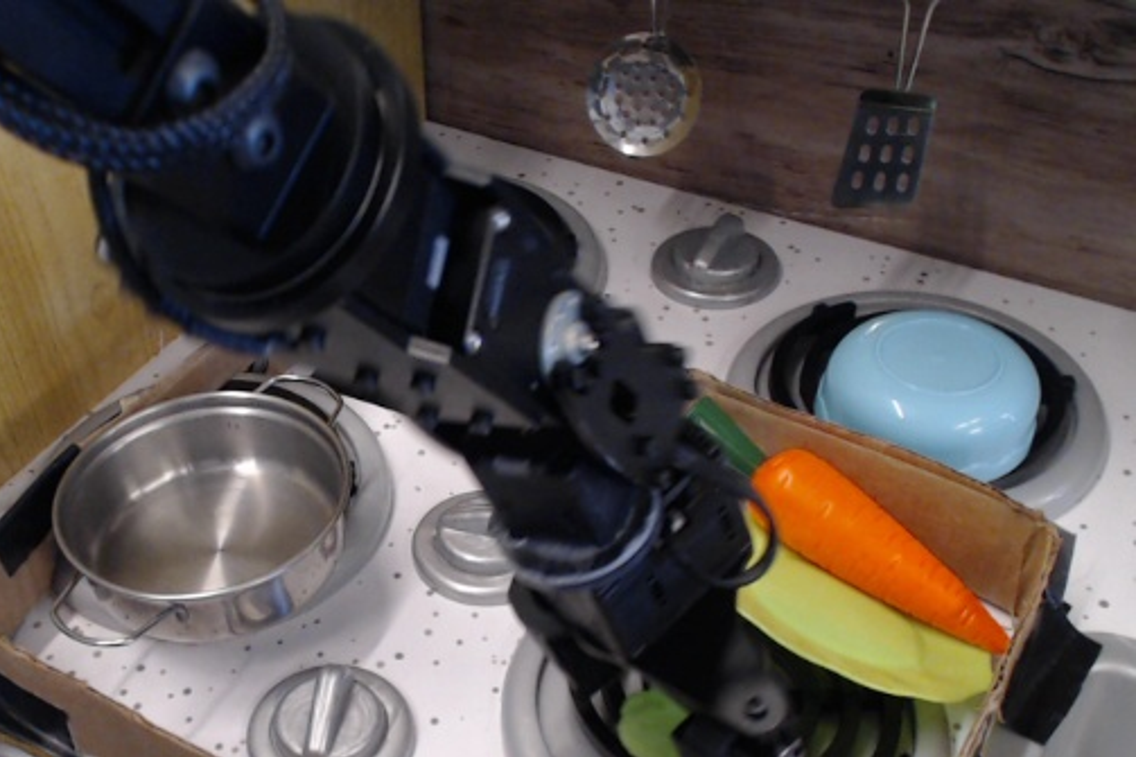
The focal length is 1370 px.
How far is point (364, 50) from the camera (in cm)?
19.3
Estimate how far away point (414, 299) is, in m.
0.218
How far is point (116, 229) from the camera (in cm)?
21.9
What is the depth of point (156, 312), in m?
0.228
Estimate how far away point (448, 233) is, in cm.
22.5
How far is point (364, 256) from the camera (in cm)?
18.9
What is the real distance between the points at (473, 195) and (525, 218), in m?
0.010
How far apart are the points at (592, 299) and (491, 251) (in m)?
0.036
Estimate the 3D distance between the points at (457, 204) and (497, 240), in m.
0.009
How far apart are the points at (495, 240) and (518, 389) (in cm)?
2.7
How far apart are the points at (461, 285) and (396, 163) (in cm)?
4.5
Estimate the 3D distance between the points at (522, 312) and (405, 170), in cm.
5.4
